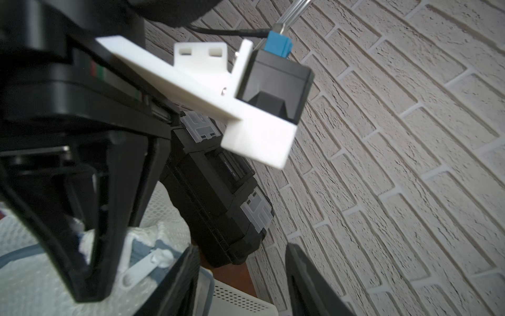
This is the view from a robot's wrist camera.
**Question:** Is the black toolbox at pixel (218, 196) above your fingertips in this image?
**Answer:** Yes.

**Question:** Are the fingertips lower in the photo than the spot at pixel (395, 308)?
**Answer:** No.

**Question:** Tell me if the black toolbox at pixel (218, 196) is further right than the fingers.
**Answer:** No

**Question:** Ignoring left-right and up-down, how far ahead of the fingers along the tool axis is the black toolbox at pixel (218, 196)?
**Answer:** Roughly 11.4 inches.

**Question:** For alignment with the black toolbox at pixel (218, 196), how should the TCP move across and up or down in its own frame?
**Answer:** Left by 2.6 inches, down by 7.7 inches.

